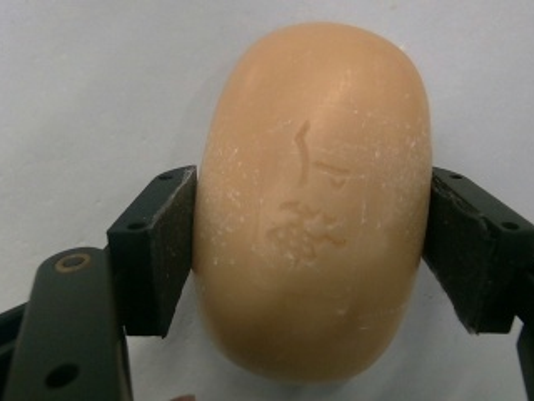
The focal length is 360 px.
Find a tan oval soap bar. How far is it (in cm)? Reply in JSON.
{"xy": [311, 204], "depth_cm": 7.8}
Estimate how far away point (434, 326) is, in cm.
11.0
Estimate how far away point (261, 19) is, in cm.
11.5
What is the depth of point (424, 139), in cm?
8.7
